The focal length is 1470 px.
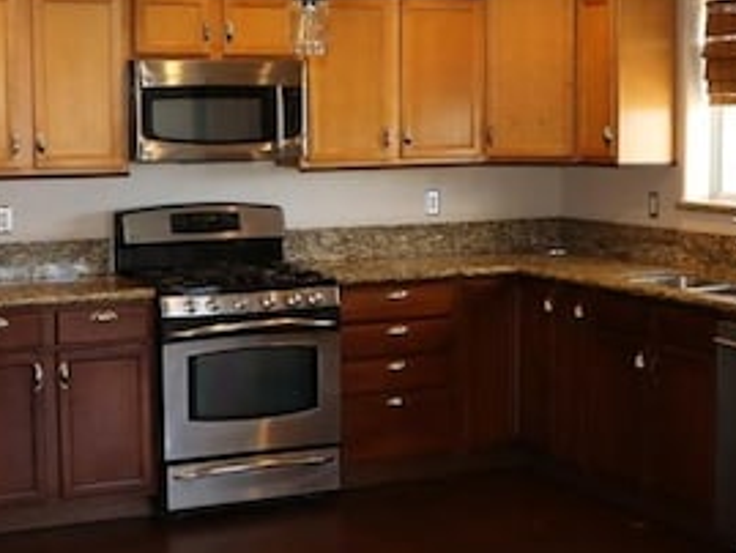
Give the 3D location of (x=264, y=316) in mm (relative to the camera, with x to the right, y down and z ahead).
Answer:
(-425, 161, 5988)

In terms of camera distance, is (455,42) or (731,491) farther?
(455,42)

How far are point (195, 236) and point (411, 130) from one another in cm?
109

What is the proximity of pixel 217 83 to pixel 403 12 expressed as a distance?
968 millimetres

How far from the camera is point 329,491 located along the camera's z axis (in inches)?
245

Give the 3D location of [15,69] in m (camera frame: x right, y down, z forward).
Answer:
(-1.41, -0.82, 5.82)

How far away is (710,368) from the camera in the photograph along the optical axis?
17.6 ft

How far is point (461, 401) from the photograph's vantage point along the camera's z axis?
256 inches

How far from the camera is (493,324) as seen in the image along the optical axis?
21.5 feet

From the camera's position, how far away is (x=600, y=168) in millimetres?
7049

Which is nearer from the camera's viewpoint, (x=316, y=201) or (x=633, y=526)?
(x=633, y=526)

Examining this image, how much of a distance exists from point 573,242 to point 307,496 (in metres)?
2.02

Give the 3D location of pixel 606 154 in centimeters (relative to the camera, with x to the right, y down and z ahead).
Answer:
(104, -53, 646)

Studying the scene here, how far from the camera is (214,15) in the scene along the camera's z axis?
614 cm

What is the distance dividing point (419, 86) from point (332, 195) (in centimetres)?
67

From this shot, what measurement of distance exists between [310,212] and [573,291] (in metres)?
1.34

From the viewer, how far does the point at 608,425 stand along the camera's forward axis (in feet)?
19.9

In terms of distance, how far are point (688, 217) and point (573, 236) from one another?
2.89ft

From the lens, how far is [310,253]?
682 centimetres

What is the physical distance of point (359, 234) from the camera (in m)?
6.92

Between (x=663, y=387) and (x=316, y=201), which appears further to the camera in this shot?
(x=316, y=201)
